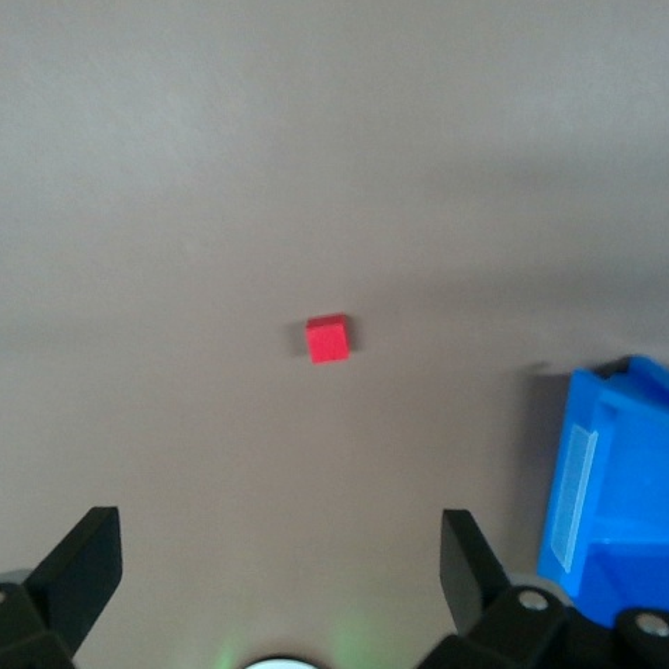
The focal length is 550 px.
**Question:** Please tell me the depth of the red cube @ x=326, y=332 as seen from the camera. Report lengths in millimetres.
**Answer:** 512

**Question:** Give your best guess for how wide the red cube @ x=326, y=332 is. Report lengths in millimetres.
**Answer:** 37

